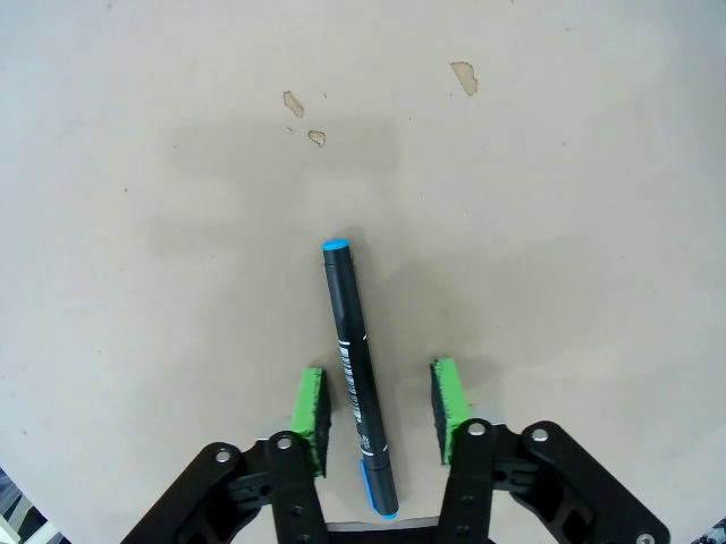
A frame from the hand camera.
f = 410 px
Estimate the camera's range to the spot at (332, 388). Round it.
16 cm
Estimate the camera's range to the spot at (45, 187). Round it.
13 cm
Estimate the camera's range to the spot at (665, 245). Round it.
14 cm
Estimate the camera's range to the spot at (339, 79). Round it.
12 cm
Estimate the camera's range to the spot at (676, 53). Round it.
11 cm
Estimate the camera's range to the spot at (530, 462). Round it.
9 cm
